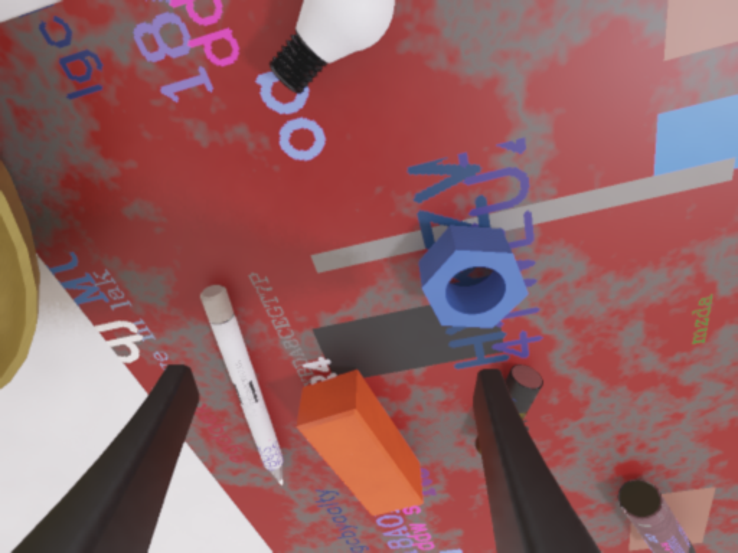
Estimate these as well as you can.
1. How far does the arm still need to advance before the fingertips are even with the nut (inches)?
1.9 in
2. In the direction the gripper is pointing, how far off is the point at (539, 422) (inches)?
2.1 in
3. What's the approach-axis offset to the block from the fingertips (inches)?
1.1 in
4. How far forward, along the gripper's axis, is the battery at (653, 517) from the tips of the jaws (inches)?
1.2 in
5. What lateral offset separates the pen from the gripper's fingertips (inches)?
1.7 in left
